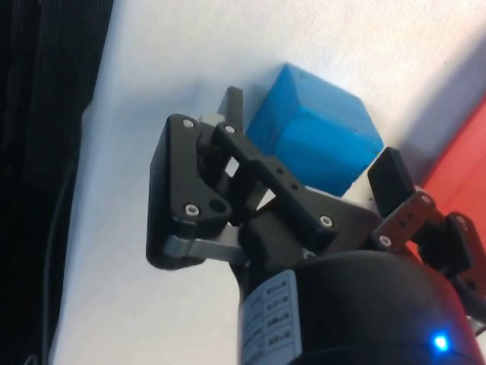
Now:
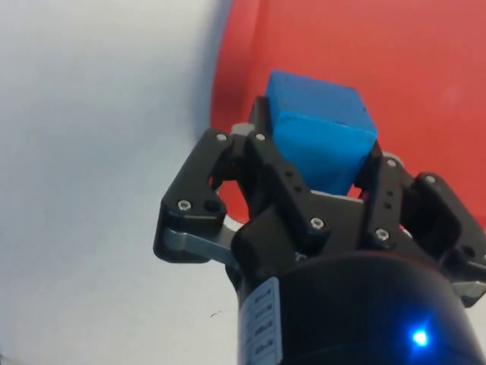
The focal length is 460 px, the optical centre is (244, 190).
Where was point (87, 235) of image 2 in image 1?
[199, 280]
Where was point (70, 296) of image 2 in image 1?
[153, 336]
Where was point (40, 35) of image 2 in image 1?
[239, 60]
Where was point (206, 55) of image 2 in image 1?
[424, 115]
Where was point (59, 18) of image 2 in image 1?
[271, 45]
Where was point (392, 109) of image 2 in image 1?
out of view
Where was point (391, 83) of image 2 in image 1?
out of view
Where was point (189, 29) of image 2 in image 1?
[420, 82]
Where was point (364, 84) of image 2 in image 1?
out of view
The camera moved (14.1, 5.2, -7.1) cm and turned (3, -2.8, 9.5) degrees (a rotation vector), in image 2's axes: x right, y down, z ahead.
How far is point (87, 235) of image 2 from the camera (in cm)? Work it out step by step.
Same point in image 1: (199, 280)
Lens distortion: small
Corrected for the turn = (199, 280) rotated by (-3, 2.8, -9.5) degrees = (239, 309)
Shift in x = 239 - 87 = 152 px
Pixels from centre = 239 - 244 = -5 px
Depth = (focal length * move right - pixels from centre * move ahead) / shift = (460 * 14.1 - (-5) * (-7.1)) / 152 = (6486 - 35.5) / 152 = 6450.5 / 152 = 42.4 cm
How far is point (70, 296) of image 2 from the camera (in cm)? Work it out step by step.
Same point in image 1: (153, 336)
Lens distortion: small
Corrected for the turn = (153, 336) rotated by (-3, 2.8, -9.5) degrees = (202, 373)
Shift in x = 202 - 70 = 132 px
Pixels from centre = 202 - 244 = -42 px
Depth = (focal length * move right - pixels from centre * move ahead) / shift = (460 * 14.1 - (-42) * (-7.1)) / 132 = (6486 - 298.2) / 132 = 6187.8 / 132 = 46.9 cm
